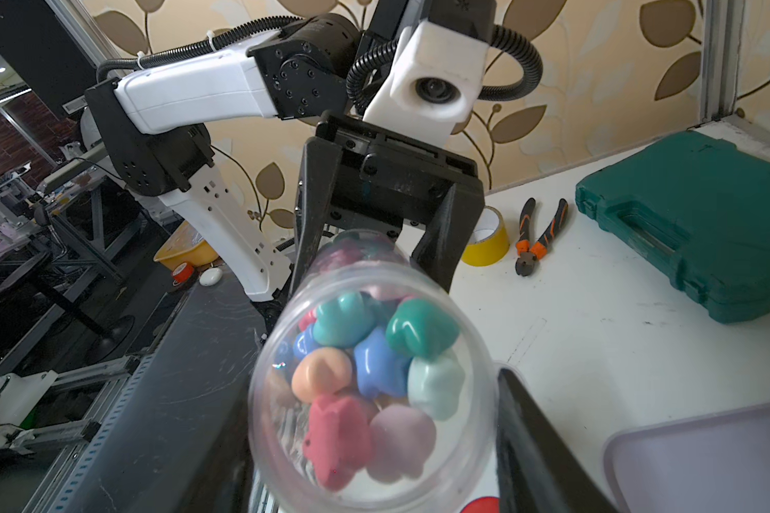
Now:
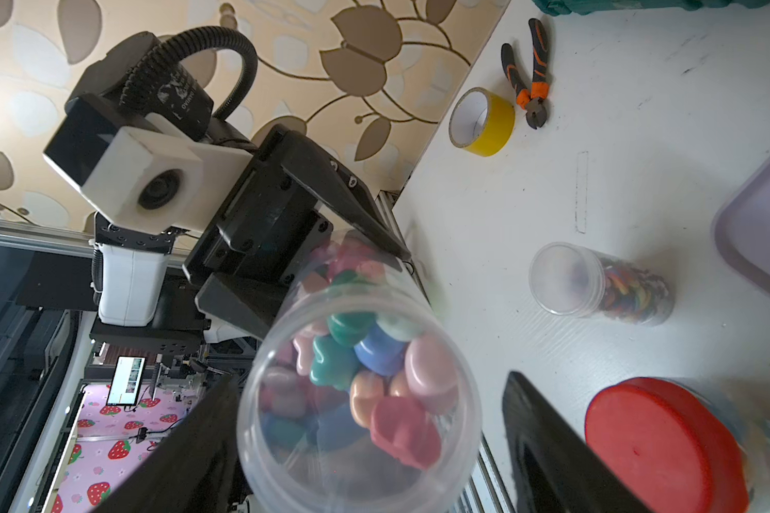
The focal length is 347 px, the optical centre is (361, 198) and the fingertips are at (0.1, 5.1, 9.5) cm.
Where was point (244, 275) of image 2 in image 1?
[337, 176]
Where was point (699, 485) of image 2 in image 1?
out of view
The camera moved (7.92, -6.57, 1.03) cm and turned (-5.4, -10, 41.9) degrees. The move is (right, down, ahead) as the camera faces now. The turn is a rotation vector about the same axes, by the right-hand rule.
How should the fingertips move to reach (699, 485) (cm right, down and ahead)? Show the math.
In image 1: out of view, so can't triangulate
Estimated depth: about 17.7 cm
Right of the camera: about 17.2 cm
Down from the camera: about 13.7 cm
From the fingertips = (right, down, depth) - fingertips = (17.2, 13.7, 17.7) - (0.1, 5.1, 9.5) = (17.1, 8.6, 8.2) cm
If I closed now, would that point be between the fingertips? no
